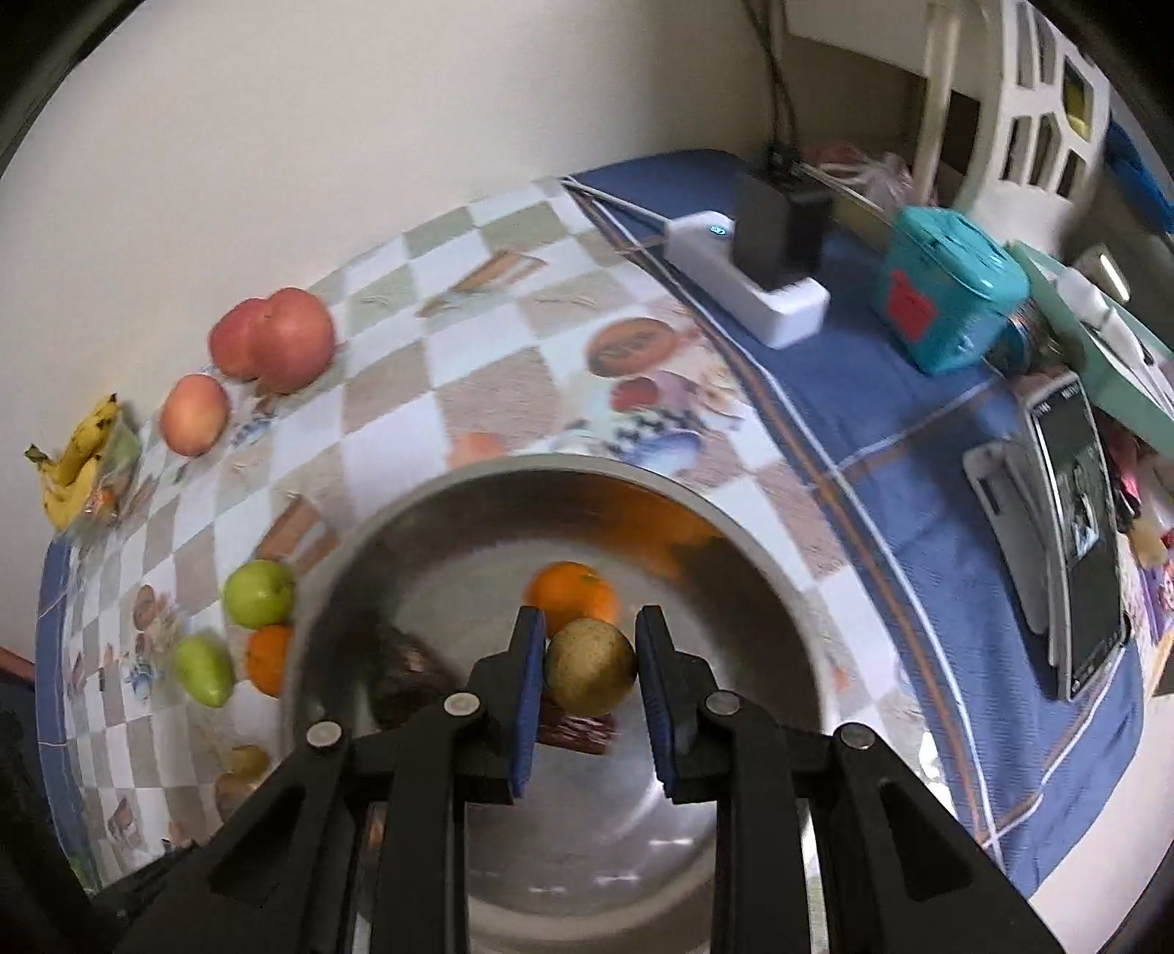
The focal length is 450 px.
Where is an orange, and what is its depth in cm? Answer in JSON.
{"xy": [569, 591], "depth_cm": 16.9}
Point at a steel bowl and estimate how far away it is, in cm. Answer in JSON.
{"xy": [596, 862], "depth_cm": 14.9}
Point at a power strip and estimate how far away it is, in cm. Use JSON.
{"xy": [784, 316], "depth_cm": 22.2}
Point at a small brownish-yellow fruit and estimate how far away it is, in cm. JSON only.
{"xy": [588, 654], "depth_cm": 11.0}
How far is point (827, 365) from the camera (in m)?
0.227
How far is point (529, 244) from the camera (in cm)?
32.4
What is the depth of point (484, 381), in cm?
25.1
